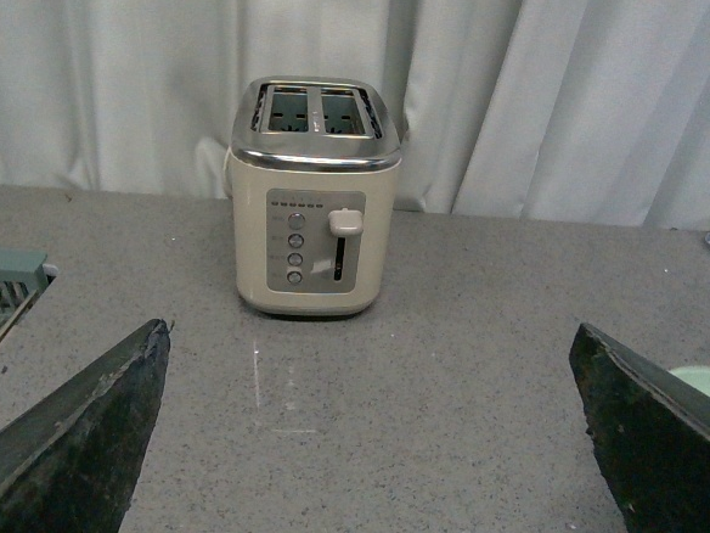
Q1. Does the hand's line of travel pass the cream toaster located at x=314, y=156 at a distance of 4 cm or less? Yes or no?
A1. No

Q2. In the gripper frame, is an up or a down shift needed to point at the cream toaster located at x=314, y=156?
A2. down

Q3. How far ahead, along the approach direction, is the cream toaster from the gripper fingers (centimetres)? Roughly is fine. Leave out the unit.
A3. 30

